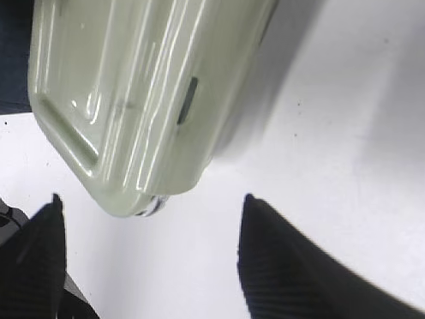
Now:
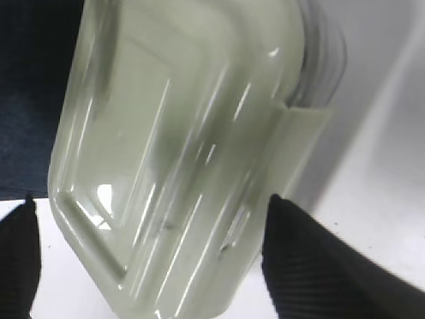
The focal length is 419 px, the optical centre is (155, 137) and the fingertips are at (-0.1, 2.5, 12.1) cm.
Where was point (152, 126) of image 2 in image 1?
[110, 10]
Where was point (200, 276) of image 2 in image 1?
[163, 151]
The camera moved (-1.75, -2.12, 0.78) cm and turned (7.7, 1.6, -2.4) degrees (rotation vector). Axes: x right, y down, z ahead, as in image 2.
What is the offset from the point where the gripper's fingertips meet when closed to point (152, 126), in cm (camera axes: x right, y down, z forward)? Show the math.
In image 1: (110, 10)
Lens distortion: small
Corrected for the turn = (110, 10) rotated by (-7.7, -1.6, 2.4) degrees = (104, 67)
Disparity in y = 67 - 126 = -59 px
Pixels from centre = 67 - 137 = -70 px
Depth = (focal length * move down - pixels from centre * move ahead) / disparity = (419 * (-2.12) - (-70) * 0.78) / (-59) = (-888.28 - (-54.6)) / (-59) = -833.68 / (-59) = 14.1 cm
Right of the camera = (x - centre x) * depth / focal length = (152 - 155) * 14.1 / 419 = -0.1 cm
Down from the camera = (y - centre y) * depth / focal length = (126 - 137) * 14.1 / 419 = -0.4 cm
From the fingertips = (right, down, depth) - fingertips = (-0.1, -0.4, 14.1) - (-0.1, 2.5, 12.1) = (0.0, -2.9, 2.0) cm
Is that point where the fingertips would close? no
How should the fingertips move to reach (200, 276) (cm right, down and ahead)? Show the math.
In image 1: (163, 151)
Lens distortion: small
Corrected for the turn = (163, 151) rotated by (-7.7, -1.6, 2.4) degrees = (150, 208)
Disparity in y = 208 - 276 = -68 px
Pixels from centre = 208 - 137 = 71 px
Depth = (focal length * move down - pixels from centre * move ahead) / disparity = (419 * (-2.12) - 71 * 0.78) / (-68) = (-888.28 - 55.38) / (-68) = -943.66 / (-68) = 13.9 cm
Right of the camera = (x - centre x) * depth / focal length = (200 - 155) * 13.9 / 419 = 1.5 cm
Down from the camera = (y - centre y) * depth / focal length = (276 - 137) * 13.9 / 419 = 4.6 cm
From the fingertips = (right, down, depth) - fingertips = (1.5, 4.6, 13.9) - (-0.1, 2.5, 12.1) = (1.6, 2.1, 1.8) cm
Is that point where the fingertips would close? no
